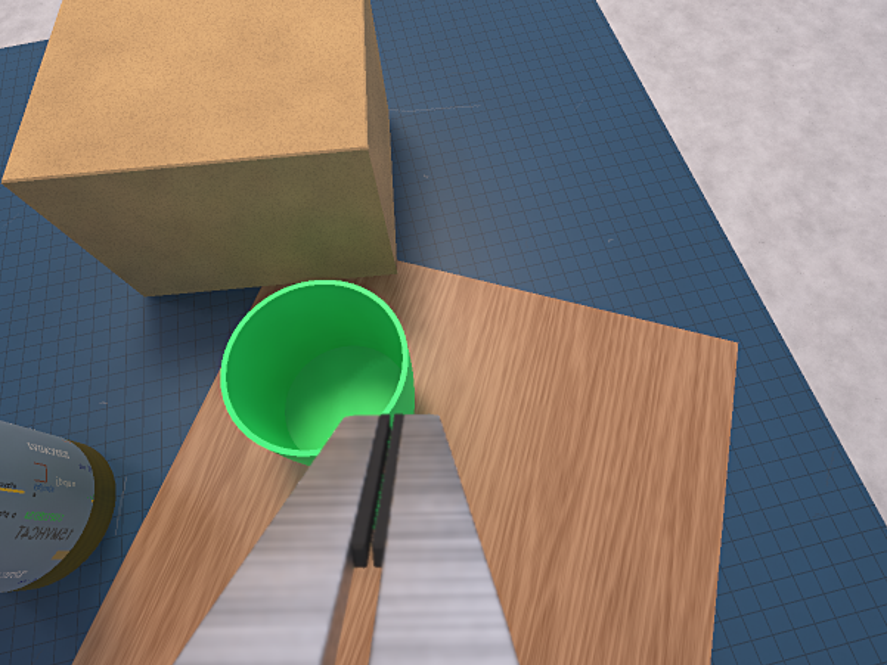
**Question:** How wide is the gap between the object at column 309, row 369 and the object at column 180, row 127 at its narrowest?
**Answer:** 3.7 centimetres.

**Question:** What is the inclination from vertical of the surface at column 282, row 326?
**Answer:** 2°.

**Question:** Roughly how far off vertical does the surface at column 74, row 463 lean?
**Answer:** 0°.

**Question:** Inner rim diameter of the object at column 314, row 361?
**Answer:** 6.9 centimetres.

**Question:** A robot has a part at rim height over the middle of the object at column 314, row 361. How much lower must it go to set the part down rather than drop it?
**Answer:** 5.9 centimetres.

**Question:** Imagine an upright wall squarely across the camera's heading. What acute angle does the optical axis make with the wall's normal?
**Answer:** 65°.

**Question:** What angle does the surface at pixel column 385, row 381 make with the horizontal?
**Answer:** 0°.

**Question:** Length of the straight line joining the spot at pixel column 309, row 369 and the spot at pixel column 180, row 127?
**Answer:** 12.0 centimetres.

